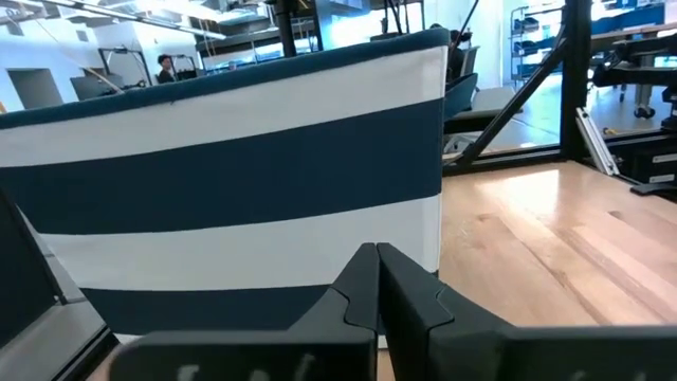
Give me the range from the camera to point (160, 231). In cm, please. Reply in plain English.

Point (160, 231) sits 25.7 cm from the camera.

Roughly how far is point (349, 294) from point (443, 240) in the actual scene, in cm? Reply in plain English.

The distance from point (349, 294) to point (443, 240) is 44.1 cm.

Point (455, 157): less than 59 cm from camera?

No

